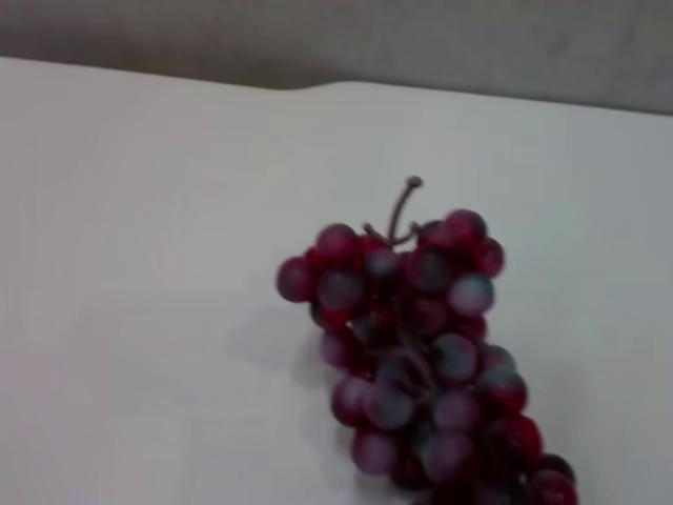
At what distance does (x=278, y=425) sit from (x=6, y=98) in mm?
324

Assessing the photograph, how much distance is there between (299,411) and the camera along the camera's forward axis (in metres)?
0.27

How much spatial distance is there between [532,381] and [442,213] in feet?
0.39

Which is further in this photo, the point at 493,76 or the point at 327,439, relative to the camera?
the point at 493,76

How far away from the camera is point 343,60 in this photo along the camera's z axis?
1.526 ft

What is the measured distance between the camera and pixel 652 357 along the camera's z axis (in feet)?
0.98

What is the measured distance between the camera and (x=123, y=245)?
34.2cm

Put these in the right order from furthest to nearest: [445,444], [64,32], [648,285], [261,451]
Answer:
[64,32] → [648,285] → [261,451] → [445,444]

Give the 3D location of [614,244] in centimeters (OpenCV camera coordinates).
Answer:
(14.9, -0.5, 35.2)

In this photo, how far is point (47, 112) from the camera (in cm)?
43.1

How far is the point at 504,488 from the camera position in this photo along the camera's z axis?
200 millimetres

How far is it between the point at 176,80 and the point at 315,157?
13.8cm

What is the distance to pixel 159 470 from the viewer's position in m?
0.25

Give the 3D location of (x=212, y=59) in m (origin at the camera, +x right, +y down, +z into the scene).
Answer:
(-0.100, -0.148, 0.489)

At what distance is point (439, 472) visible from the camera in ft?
0.67

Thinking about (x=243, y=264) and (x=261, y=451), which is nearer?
(x=261, y=451)

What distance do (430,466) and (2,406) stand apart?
0.18 metres

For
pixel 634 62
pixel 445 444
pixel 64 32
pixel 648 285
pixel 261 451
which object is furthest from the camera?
pixel 64 32

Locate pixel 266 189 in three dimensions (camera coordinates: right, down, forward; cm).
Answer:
(-4.6, -3.8, 37.9)

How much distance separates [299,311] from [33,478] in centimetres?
13.1

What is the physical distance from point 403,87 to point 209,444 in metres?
0.30

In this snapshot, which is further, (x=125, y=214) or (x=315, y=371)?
(x=125, y=214)

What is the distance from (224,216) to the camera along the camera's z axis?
1.187ft
